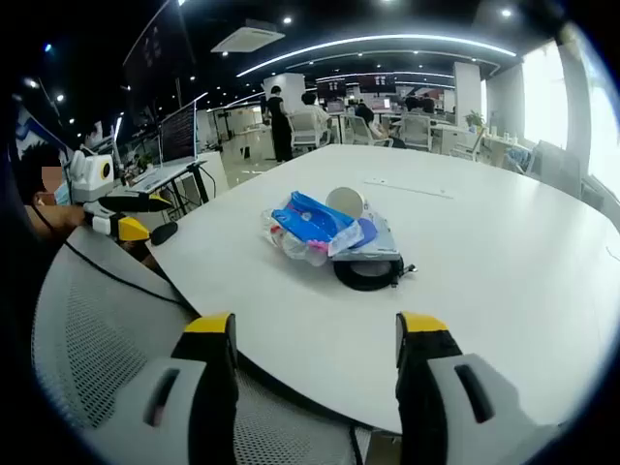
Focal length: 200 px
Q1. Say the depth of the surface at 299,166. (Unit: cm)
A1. Estimated at 87.7 cm.

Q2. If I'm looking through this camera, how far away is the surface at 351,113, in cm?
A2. 231.6 cm, roughly.

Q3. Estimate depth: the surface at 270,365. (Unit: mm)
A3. Depth: 195 mm.

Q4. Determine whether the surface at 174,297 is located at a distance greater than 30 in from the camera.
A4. no

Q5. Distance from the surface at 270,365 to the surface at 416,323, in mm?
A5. Somewhere around 185 mm.

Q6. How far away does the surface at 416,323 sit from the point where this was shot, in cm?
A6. Maybe 8.9 cm.

